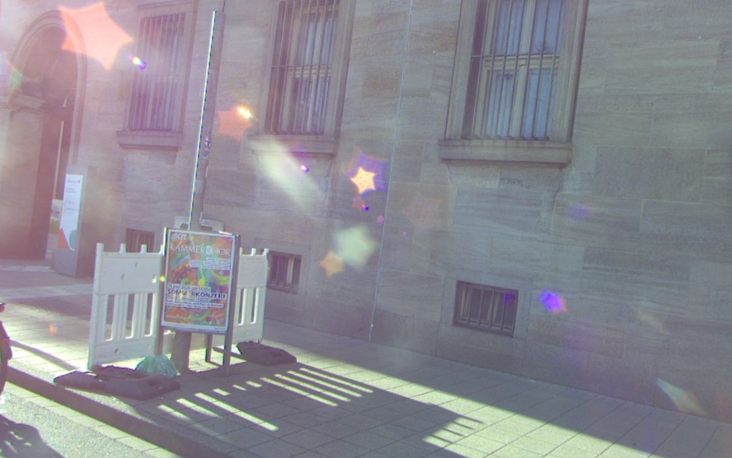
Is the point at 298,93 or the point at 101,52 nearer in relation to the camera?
the point at 298,93

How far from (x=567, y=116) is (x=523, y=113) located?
530 mm

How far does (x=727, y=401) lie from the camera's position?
19.0 ft

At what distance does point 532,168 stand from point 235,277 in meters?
3.48

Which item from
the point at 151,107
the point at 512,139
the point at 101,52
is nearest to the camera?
the point at 512,139

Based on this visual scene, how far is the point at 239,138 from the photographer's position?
10.2 metres

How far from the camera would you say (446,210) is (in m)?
7.87

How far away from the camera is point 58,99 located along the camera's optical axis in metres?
15.4

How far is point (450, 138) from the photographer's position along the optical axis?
787cm

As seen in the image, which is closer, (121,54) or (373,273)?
(373,273)

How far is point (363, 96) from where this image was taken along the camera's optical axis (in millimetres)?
8800

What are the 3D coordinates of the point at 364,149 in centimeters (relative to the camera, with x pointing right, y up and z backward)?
(0, 102, -869)

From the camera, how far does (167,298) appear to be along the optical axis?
5.95 metres

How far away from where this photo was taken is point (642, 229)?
6.42m

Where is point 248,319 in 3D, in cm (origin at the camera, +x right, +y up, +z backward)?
(-125, -94, -703)

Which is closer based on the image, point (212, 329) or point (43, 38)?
point (212, 329)

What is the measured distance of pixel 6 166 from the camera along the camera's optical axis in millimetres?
14512

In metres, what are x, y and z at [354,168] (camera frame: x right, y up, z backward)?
(-0.14, 0.79, -8.79)

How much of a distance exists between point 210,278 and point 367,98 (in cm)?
382

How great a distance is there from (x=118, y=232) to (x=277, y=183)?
3.85 m

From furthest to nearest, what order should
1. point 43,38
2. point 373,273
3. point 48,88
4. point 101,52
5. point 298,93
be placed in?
point 48,88 → point 43,38 → point 101,52 → point 298,93 → point 373,273

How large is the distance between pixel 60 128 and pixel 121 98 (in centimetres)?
426

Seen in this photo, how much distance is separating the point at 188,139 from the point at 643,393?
7982mm
